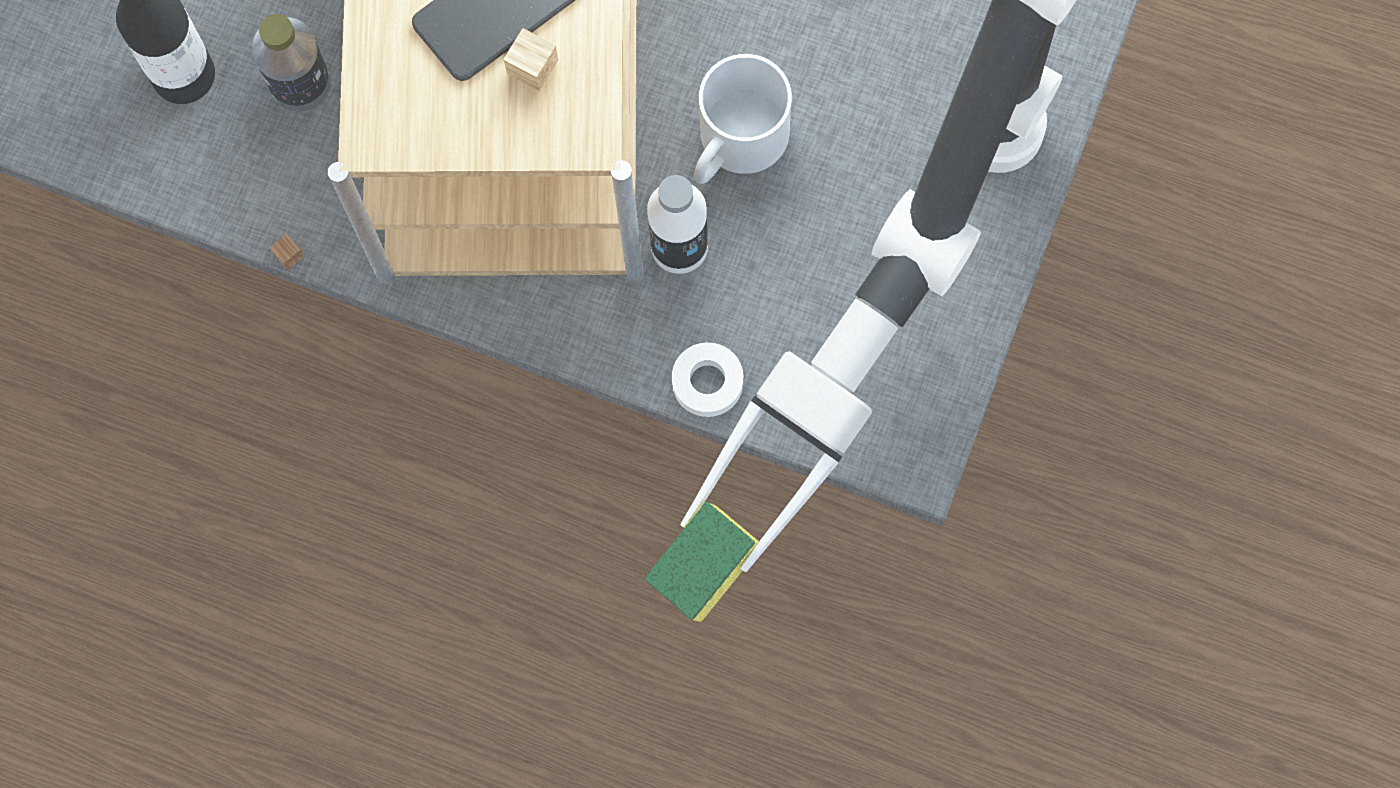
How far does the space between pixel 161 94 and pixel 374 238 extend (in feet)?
0.995

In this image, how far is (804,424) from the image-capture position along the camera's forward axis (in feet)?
6.831

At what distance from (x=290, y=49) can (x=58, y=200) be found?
0.993 metres

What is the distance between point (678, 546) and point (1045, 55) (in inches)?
20.23

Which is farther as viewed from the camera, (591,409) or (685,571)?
(591,409)

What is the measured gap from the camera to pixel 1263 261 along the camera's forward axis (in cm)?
306.2

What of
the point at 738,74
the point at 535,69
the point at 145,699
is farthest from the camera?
the point at 145,699

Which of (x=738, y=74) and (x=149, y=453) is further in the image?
(x=149, y=453)

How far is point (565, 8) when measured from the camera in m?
2.035

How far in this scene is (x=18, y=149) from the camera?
7.585 ft

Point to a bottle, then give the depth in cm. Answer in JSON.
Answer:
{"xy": [291, 63], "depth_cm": 222.4}

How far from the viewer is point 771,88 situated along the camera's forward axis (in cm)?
228.1

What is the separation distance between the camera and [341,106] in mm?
2017

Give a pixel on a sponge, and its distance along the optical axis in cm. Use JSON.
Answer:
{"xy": [702, 562], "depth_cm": 209.4}

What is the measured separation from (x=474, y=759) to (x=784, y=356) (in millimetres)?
1002

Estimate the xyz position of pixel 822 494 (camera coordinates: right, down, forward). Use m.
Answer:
(0.148, 0.121, 2.997)

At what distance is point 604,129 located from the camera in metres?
2.008

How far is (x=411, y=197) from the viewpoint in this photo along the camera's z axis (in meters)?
2.138

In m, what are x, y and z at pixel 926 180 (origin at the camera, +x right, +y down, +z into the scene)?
(0.187, -0.176, 2.051)
